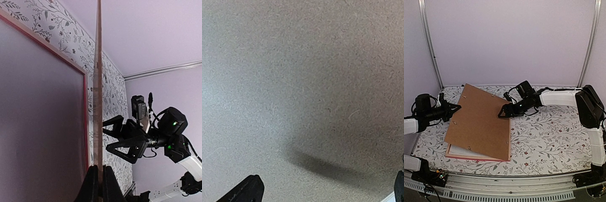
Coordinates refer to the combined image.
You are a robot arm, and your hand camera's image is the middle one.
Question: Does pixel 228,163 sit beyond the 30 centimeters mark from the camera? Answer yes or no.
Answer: No.

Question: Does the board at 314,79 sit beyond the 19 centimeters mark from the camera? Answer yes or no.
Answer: No.

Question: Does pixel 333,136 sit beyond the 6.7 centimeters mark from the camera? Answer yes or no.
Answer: Yes.

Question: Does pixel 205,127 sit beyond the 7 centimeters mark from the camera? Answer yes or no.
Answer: Yes.

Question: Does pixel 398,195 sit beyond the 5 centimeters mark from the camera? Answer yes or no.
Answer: Yes.

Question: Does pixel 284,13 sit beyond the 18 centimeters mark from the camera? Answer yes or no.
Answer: No.

